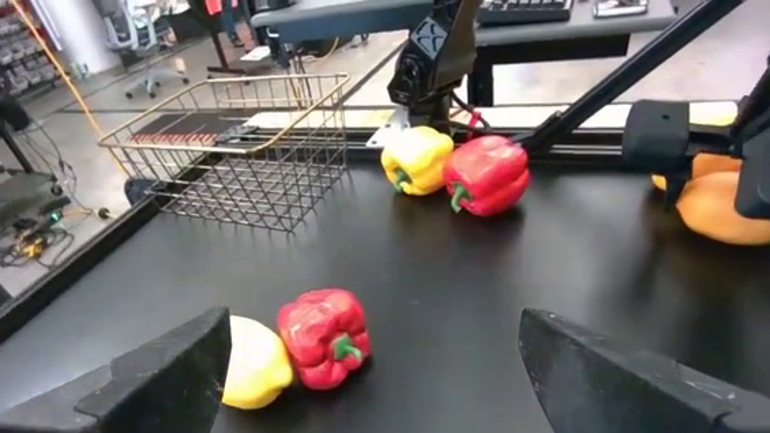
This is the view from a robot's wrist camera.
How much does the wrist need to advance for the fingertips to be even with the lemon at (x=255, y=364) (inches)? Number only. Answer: 6.9
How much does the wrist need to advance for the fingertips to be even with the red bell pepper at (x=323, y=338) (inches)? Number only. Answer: 7.3
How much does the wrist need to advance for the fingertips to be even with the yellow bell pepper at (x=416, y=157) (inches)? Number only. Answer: 16.0
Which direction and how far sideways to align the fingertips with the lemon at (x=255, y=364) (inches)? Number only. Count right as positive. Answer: -2.8
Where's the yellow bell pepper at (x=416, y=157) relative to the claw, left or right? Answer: right
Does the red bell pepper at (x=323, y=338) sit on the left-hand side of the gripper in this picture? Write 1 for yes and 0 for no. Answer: 1
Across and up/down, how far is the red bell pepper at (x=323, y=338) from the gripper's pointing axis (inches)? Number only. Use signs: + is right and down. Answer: [-0.8, 4.5]
